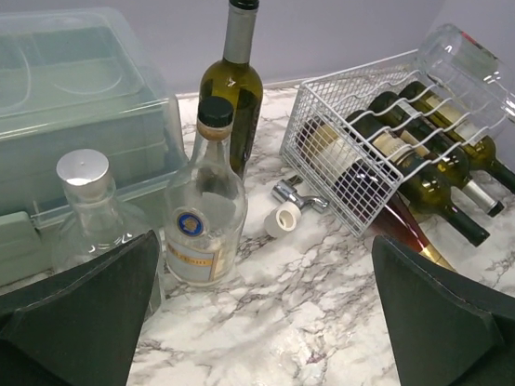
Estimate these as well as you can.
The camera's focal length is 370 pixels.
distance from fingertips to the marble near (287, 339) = 13.1 in.
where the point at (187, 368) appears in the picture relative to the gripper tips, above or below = Below.
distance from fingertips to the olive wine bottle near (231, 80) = 11.6 in.
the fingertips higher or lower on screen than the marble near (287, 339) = Higher.
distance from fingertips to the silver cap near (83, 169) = 6.5 in.
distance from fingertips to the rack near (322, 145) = 17.1 in.
